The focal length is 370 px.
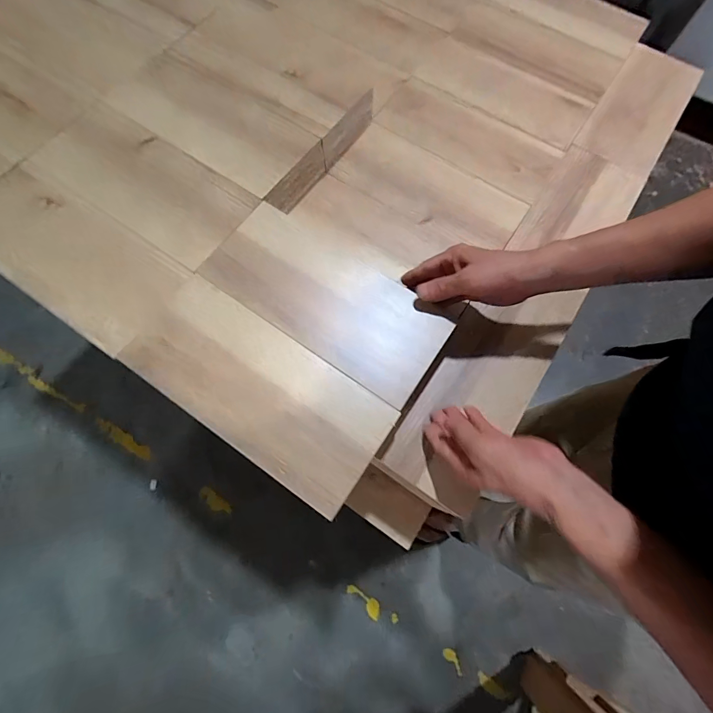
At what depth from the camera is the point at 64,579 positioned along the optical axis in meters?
1.131

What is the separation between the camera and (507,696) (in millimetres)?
1130

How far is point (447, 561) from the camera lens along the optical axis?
1200 millimetres

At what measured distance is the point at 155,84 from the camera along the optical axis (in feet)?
1.883

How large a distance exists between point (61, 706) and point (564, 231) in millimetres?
1663

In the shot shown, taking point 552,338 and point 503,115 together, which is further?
point 503,115

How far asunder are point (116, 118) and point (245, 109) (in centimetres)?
18.4

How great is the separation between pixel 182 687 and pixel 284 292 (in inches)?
49.15

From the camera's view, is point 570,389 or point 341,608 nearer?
point 341,608

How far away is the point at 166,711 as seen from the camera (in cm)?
105.9

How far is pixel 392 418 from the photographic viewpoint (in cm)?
40.6

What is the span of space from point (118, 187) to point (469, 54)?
26.34 inches

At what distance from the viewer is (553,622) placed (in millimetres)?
1148

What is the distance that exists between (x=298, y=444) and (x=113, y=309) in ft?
0.900

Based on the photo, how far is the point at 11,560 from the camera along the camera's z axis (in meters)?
1.103

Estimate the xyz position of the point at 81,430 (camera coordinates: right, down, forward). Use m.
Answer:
(-0.926, 0.248, 1.299)

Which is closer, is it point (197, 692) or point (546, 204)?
point (546, 204)

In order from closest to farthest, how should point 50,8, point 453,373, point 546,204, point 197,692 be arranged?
point 453,373
point 546,204
point 50,8
point 197,692

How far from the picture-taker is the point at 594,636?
1.113 m

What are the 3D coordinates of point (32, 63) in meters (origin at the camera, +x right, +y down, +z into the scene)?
(-0.493, -0.449, 0.572)

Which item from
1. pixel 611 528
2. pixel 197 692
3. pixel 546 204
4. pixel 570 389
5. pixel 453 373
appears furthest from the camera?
pixel 570 389

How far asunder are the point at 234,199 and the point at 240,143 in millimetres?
96

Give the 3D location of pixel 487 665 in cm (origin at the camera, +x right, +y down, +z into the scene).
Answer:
(40.1, 93.5, 113.9)
